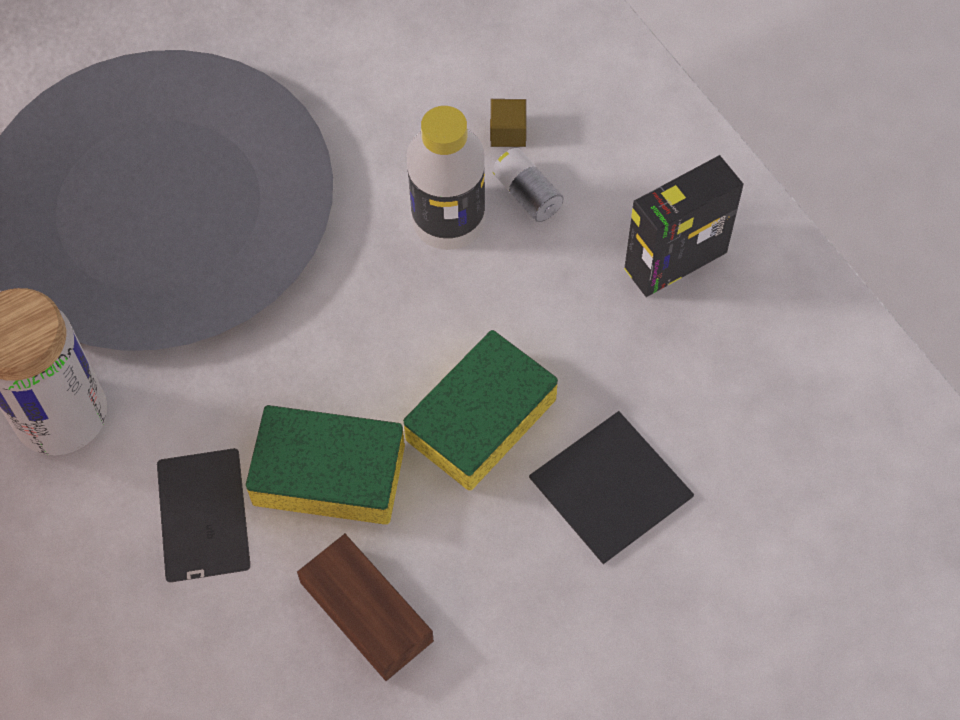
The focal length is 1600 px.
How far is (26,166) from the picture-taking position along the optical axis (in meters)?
1.146

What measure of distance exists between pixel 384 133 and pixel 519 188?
11.8 cm

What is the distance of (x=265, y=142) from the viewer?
3.798 ft

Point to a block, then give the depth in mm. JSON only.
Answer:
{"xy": [508, 122], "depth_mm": 1143}

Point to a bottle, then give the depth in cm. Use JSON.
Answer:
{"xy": [446, 180], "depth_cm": 105.3}

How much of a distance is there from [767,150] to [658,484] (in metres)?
1.063

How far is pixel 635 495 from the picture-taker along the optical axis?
1.033 meters

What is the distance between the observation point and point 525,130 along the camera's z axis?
1145mm

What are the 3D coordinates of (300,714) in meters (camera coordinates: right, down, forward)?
(-0.109, 0.215, 0.973)

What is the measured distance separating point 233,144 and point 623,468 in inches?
14.74

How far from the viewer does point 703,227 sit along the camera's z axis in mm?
1064

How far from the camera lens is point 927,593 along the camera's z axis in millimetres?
1005

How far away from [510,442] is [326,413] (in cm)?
12.1

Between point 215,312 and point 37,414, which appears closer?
point 37,414

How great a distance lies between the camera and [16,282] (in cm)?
109.7

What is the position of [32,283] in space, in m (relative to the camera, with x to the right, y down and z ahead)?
(-0.307, -0.052, 1.099)

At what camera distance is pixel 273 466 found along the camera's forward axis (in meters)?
1.015

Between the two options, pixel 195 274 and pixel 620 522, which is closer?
pixel 620 522

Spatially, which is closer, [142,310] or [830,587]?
[830,587]
